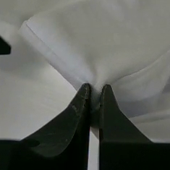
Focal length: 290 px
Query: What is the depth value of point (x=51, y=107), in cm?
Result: 47.8 centimeters
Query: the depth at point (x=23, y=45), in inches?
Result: 19.1 inches
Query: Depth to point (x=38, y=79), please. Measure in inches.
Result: 19.0 inches
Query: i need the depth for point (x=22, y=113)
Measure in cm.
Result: 48.7 centimeters
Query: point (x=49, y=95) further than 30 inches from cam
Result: no
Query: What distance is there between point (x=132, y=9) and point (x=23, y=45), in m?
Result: 0.263 meters
